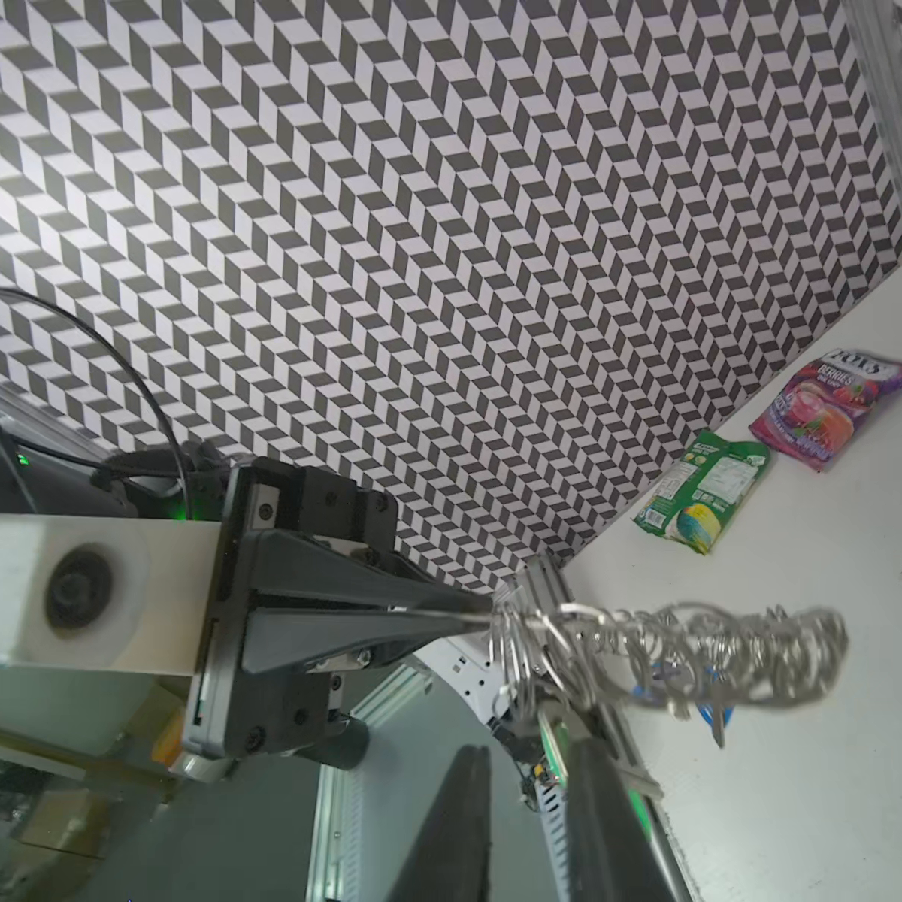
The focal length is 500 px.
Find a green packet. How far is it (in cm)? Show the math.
Position in the image: (708, 480)
Endpoints: (668, 538), (736, 442)
Span in the image = √((736 − 668)² + (538 − 442)²) = 118 px
Physical span ≈ 15.3 cm
Distance from the camera = focal length × physical span ÷ span in the image = 500 × 15.3 ÷ 118 = 64.8 cm
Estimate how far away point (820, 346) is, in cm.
68.0
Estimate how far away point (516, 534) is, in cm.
78.4
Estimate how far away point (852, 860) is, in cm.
39.1
